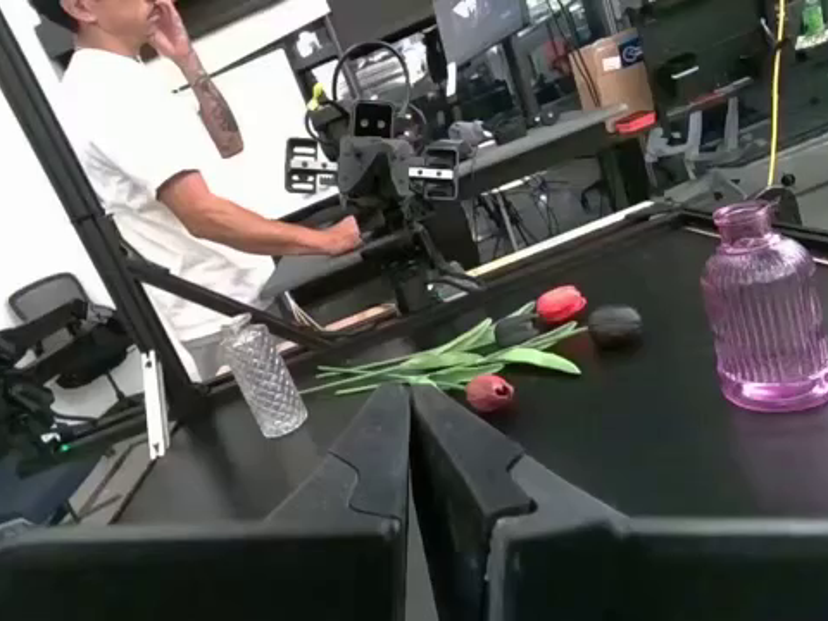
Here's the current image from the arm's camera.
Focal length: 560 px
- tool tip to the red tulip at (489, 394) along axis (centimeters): 32
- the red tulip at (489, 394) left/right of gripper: right
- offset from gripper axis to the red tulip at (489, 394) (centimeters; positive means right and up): 9, -17
